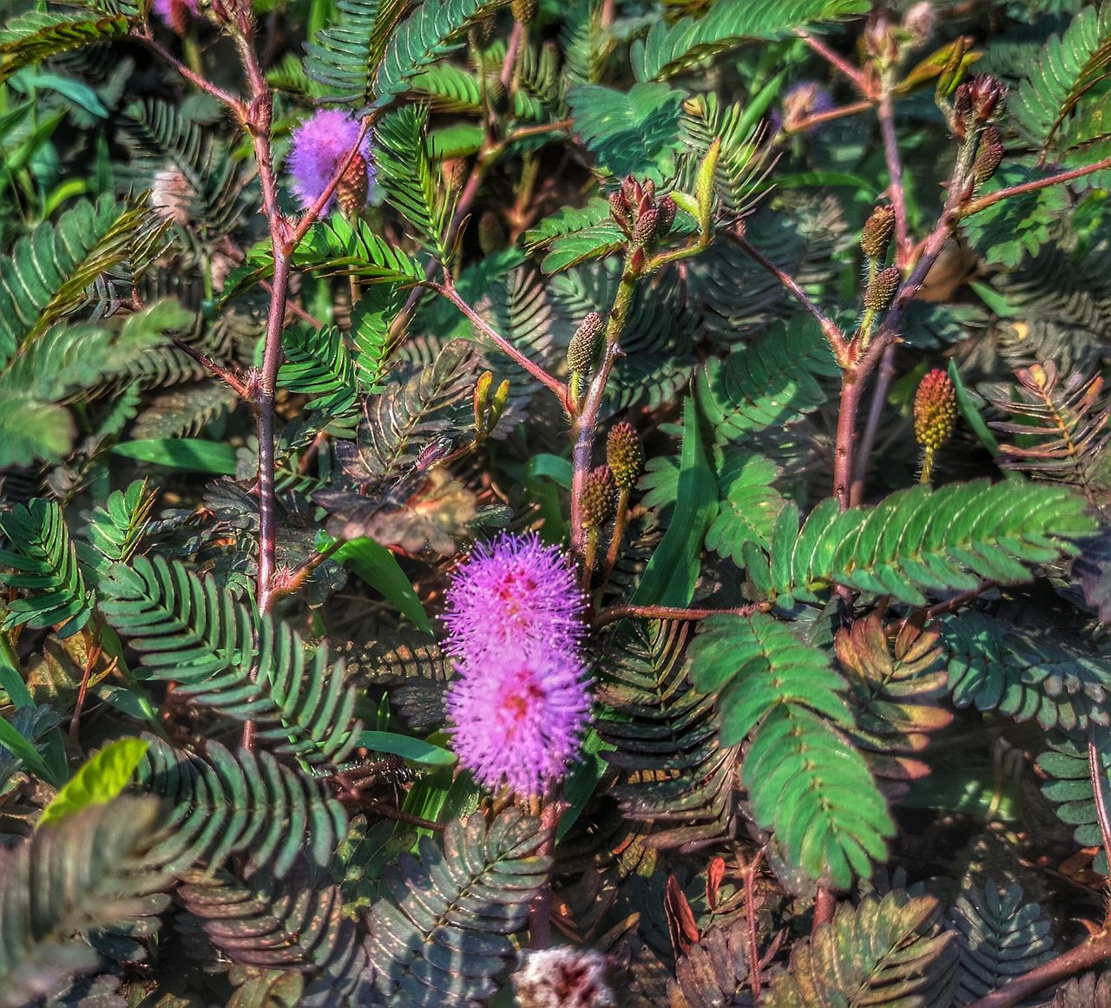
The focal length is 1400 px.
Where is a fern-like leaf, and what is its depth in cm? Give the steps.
Position in the image: (923, 540)
Edge pixels: (749, 563), (1092, 520)
Apparent size = √((1092 - 749)² + (563 - 520)²) = 346 px
Actual size ≈ 4.2 cm
Distance from the camera = focal length · actual size / apparent size = 1400 · 4.2 / 346 = 17.0 cm
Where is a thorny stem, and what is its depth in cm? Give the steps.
Position in the image: (594, 403)
Edge pixels: (588, 576), (631, 250)
Apparent size = √((631 - 588)² + (576 - 250)²) = 329 px
Actual size ≈ 4.6 cm
Distance from the camera = focal length · actual size / apparent size = 1400 · 4.6 / 329 = 19.6 cm
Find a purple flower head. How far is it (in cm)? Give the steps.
Position in the image: (519, 715)
Edge pixels: (481, 782), (558, 647)
Apparent size = √((558 - 481)² + (782 - 647)²) = 155 px
Actual size ≈ 2.0 cm
Distance from the camera = focal length · actual size / apparent size = 1400 · 2.0 / 155 = 18.1 cm
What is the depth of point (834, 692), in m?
0.17
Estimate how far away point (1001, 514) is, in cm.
16.6
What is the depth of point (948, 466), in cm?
24.6
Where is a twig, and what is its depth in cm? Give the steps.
Position in the image: (673, 613)
Edge pixels: (594, 619), (771, 606)
Apparent size = √((771 - 594)² + (619 - 606)²) = 177 px
Actual size ≈ 2.4 cm
Distance from the camera = focal length · actual size / apparent size = 1400 · 2.4 / 177 = 19.0 cm
